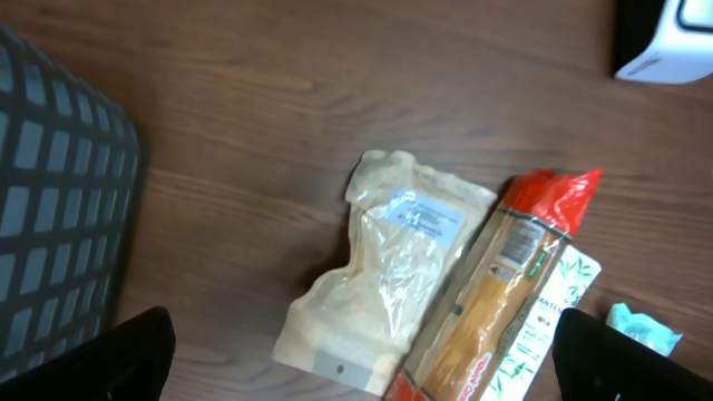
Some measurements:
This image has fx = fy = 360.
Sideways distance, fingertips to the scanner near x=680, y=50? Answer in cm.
29.3 cm to the right
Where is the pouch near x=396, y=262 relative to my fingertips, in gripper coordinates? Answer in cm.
3.5 cm to the right, then 12.3 cm down, then 20.2 cm forward
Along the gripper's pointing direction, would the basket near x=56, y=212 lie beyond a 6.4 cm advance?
Yes
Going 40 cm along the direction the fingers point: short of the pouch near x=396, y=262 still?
No
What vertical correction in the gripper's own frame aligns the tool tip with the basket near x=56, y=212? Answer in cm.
2.8 cm down
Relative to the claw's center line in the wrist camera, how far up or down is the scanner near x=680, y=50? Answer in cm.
5.2 cm up
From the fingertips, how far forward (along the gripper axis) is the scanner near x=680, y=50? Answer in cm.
~28.3 cm
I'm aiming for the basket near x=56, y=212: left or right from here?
Left
